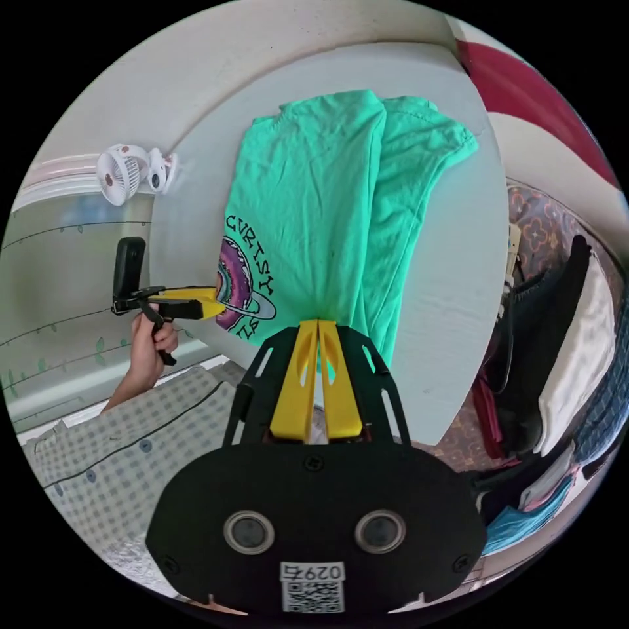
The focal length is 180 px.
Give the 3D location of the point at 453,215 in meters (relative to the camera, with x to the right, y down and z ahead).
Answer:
(0.135, -0.098, 0.129)

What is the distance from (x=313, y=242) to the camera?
0.18 metres

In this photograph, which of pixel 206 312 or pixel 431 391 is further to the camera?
pixel 206 312

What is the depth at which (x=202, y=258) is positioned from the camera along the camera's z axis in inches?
12.87

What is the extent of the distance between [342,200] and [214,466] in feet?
0.67

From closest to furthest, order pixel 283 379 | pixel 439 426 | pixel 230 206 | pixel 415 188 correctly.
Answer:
pixel 283 379
pixel 415 188
pixel 439 426
pixel 230 206

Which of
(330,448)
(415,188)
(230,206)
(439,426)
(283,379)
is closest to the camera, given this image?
(330,448)

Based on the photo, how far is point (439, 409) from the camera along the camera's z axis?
164 mm

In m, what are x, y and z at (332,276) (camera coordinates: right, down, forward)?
(0.019, -0.040, 0.175)

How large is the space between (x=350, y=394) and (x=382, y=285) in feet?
0.40

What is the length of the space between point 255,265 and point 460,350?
266mm

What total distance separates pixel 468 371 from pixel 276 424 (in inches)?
7.70

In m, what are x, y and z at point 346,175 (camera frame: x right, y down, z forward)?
(0.033, -0.139, 0.146)

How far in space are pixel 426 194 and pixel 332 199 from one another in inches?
3.55

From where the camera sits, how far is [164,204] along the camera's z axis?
42.5 centimetres

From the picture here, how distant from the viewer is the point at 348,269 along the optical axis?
0.16 meters

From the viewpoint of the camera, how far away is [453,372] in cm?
15.4

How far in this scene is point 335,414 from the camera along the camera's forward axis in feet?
0.21

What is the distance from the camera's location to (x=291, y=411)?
2.56 inches

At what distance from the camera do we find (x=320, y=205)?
0.17 m

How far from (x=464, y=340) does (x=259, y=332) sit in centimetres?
25.0

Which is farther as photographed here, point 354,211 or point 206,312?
point 206,312

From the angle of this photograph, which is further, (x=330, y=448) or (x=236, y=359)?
(x=236, y=359)
